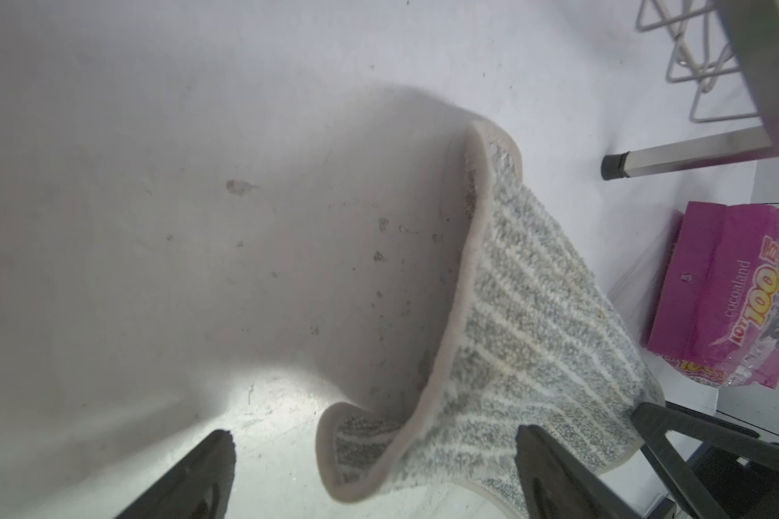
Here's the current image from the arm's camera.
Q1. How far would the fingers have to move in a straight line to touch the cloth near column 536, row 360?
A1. ~7.8 cm

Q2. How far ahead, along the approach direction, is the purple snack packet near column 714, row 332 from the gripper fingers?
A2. ~12.6 cm

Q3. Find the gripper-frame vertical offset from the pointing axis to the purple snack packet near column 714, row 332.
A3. 6.0 cm down

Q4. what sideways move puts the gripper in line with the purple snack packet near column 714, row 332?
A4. 27.8 cm right

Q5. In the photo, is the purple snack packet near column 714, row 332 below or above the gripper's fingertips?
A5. above

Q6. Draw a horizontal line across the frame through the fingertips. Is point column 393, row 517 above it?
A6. no

